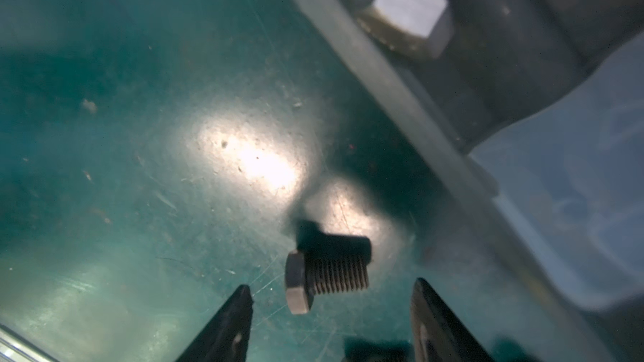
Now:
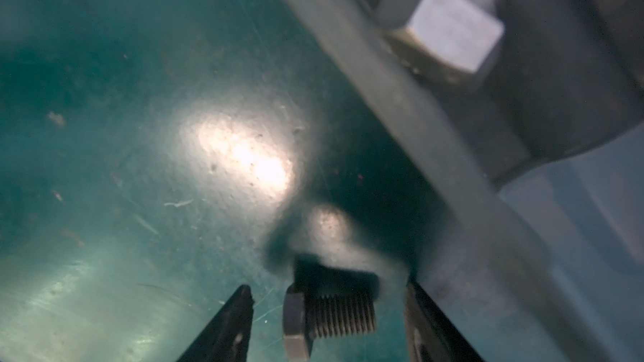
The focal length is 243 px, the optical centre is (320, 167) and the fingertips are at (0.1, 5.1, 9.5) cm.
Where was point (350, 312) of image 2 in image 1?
[345, 271]
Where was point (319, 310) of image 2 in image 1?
[318, 267]
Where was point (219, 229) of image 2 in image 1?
[229, 200]
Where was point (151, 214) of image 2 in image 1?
[169, 189]
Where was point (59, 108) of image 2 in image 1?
[91, 95]
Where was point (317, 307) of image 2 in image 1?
[316, 265]
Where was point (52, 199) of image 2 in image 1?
[83, 180]
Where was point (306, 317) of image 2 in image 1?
[306, 274]
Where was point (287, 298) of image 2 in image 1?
[288, 262]
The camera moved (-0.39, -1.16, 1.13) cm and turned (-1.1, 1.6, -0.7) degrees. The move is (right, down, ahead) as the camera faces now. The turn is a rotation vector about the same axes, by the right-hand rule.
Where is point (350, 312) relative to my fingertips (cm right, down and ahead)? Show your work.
In image 1: (345, 271)
Lens distortion: small
With the camera's turn undone = (345, 271) rotated by (1.1, -1.6, 0.7) degrees = (337, 266)
Shift in y = 266 - 312 = -46 px
Pixels from centre = 266 - 167 = 99 px
Depth = (focal length * move down - pixels from centre * move ahead) / shift = (243 * (-1.16) - 99 * 1.13) / (-46) = (-281.88 - 111.87) / (-46) = -393.75 / (-46) = 8.6 cm
Right of the camera ≈ 1.0 cm
Down from the camera ≈ 4.8 cm
From the fingertips = (right, down, depth) - fingertips = (1.0, 4.8, 8.6) - (0.1, 5.1, 9.5) = (0.9, -0.3, -0.9) cm
Would the fingertips close on that exact spot? yes
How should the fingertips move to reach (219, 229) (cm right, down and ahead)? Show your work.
In image 1: (229, 200)
Lens distortion: small
With the camera's turn undone = (229, 200) rotated by (1.1, -1.6, 0.7) degrees = (221, 194)
Shift in y = 194 - 229 = -35 px
Pixels from centre = 194 - 167 = 27 px
Depth = (focal length * move down - pixels from centre * move ahead) / shift = (243 * (-1.16) - 27 * 1.13) / (-35) = (-281.88 - 30.51) / (-35) = -312.39 / (-35) = 8.9 cm
Right of the camera ≈ -3.7 cm
Down from the camera ≈ 2.1 cm
From the fingertips = (right, down, depth) - fingertips = (-3.7, 2.1, 8.9) - (0.1, 5.1, 9.5) = (-3.8, -3.0, -0.6) cm
Would the fingertips close on that exact spot? no
